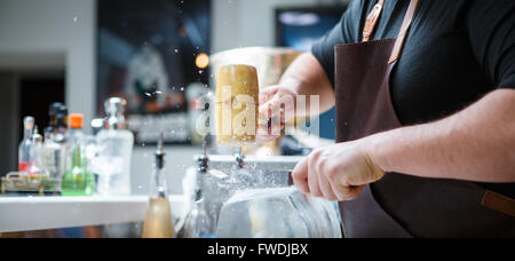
Please report the distance between the lens and the liquor bottle at (158,202). Use a full sentence.
The distance from the camera to the liquor bottle at (158,202) is 135.2 cm.

Please report the distance between the lens and the green bottle at (77,163). Use a full sentence.
The distance from the camera to the green bottle at (77,163) is 168.6 cm.

Please report the distance between the lens and pixel (507,172). Use a full sentence.
The distance from the camera to pixel (507,172) is 103.5 cm.

